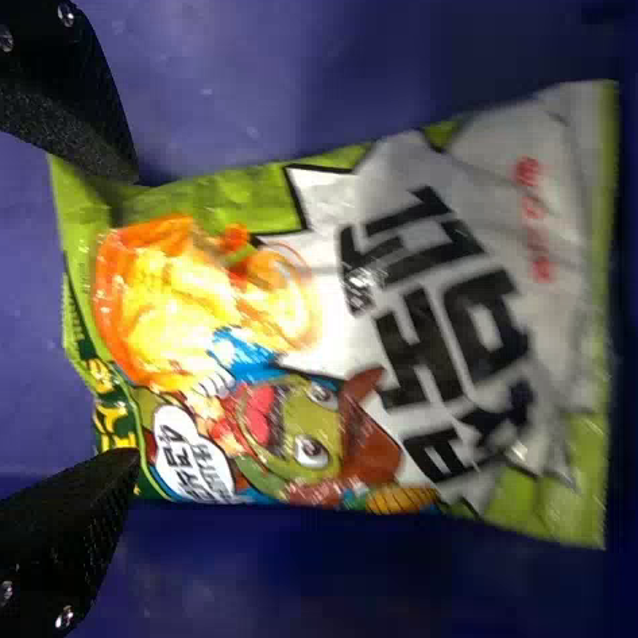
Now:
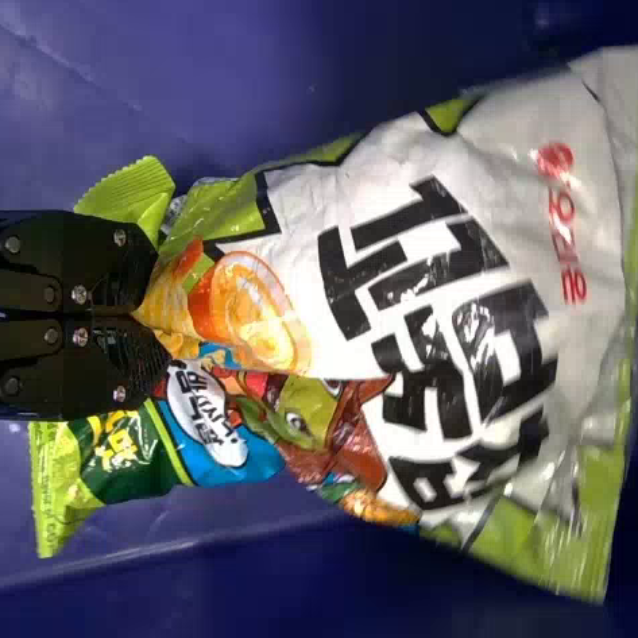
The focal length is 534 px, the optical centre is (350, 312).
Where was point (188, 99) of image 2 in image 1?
[235, 69]
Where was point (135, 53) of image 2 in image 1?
[196, 24]
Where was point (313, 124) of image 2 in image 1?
[340, 103]
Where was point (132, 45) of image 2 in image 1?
[195, 17]
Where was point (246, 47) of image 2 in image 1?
[289, 25]
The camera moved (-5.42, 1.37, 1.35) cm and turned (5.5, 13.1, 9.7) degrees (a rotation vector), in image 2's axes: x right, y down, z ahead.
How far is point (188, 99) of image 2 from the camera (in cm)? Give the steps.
Match in image 1: (235, 69)
Lens distortion: small
Corrected for the turn = (235, 69) rotated by (-5.5, -13.1, -9.7) degrees = (67, 144)
Shift in x = 67 - 188 = -121 px
Pixels from centre = 67 - 350 = -283 px
Depth = (focal length × move right - pixels from centre × move ahead) / shift = (534 × (-5.42) - (-283) × 1.35) / (-121) = (-2894.28 - (-382.05)) / (-121) = -2512.23 / (-121) = 20.8 cm
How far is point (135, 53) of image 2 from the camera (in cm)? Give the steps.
Match in image 1: (196, 24)
Lens distortion: small
Corrected for the turn = (196, 24) rotated by (-5.5, -13.1, -9.7) degrees = (16, 102)
Shift in x = 16 - 135 = -119 px
Pixels from centre = 16 - 350 = -334 px
Depth = (focal length × move right - pixels from centre × move ahead) / shift = (534 × (-5.42) - (-334) × 1.35) / (-119) = (-2894.28 - (-450.9)) / (-119) = -2443.38 / (-119) = 20.5 cm
